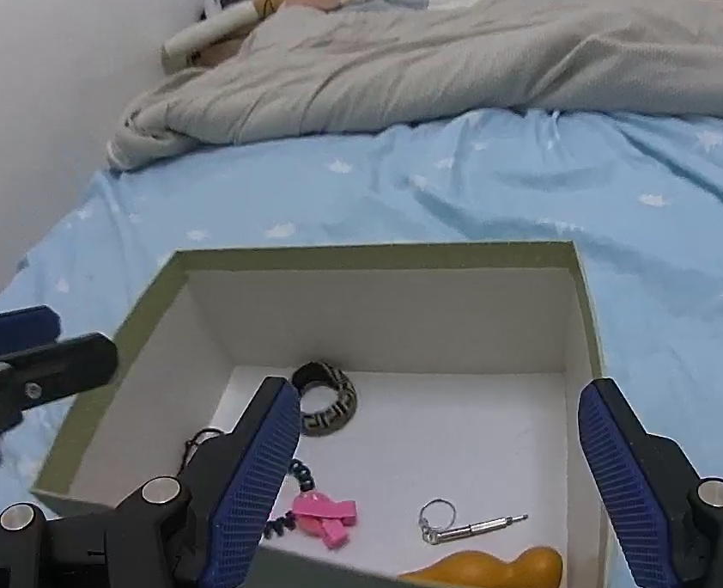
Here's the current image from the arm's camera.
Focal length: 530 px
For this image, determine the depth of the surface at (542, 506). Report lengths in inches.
10.0 in.
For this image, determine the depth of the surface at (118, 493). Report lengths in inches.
10.0 in.
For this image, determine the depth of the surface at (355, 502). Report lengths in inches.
11.2 in.
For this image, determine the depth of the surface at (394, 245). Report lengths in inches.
10.8 in.
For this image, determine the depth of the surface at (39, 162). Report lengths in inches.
42.1 in.
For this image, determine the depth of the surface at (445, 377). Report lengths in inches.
13.1 in.
